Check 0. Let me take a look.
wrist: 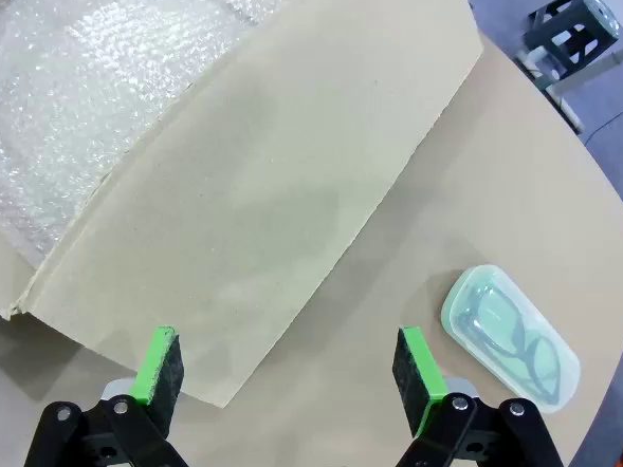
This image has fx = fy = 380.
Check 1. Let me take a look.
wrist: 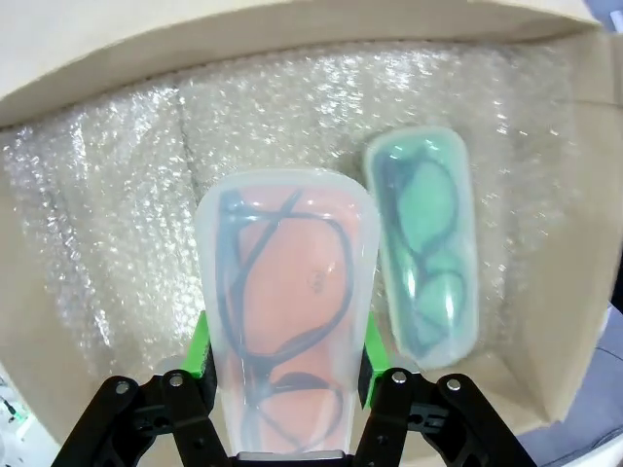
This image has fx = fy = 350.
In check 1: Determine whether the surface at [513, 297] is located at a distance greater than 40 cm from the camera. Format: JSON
{"estimate": false}

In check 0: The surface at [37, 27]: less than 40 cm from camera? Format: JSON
{"estimate": true}

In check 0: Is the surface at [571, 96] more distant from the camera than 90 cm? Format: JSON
{"estimate": true}

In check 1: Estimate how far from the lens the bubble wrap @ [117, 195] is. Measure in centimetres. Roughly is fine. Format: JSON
{"estimate_cm": 21}

